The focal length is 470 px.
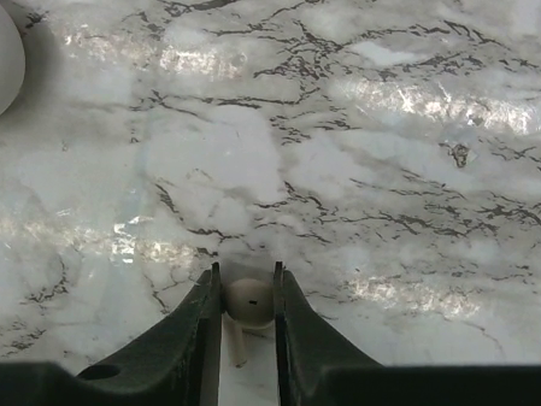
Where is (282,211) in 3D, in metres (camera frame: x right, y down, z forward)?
(0.004, 0.003, 0.148)

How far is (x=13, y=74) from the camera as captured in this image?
131 mm

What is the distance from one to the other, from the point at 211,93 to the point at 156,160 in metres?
0.027

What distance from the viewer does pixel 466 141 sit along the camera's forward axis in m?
0.144

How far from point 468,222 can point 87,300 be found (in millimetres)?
126

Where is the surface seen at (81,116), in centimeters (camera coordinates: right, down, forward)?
(-5.7, -2.6, 14.4)

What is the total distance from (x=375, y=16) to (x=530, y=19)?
0.045m

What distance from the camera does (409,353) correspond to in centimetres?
15.7

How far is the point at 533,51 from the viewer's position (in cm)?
13.9

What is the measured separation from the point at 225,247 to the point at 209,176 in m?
0.023

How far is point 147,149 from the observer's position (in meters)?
0.145

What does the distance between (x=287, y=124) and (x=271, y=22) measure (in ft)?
0.097

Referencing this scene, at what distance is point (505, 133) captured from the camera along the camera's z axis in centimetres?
14.4

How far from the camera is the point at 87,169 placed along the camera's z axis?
14.6cm

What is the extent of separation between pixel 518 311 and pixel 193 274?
0.108m

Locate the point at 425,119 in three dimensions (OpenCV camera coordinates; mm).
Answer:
(47, -25, 143)

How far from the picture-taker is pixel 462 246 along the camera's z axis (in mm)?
150

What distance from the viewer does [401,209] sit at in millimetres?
148
